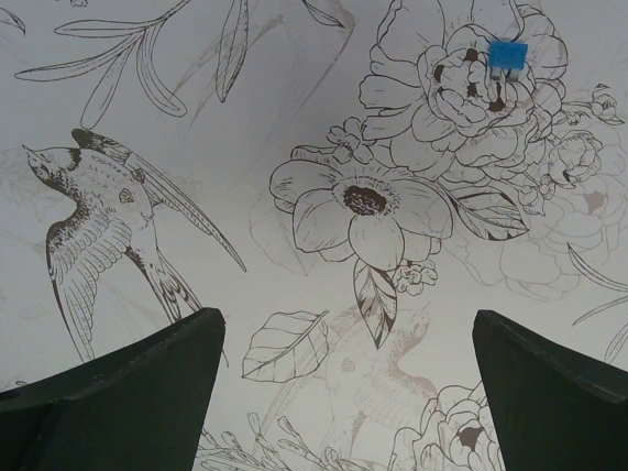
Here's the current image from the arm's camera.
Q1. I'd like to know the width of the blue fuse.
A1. That'd be about 1.8 cm.

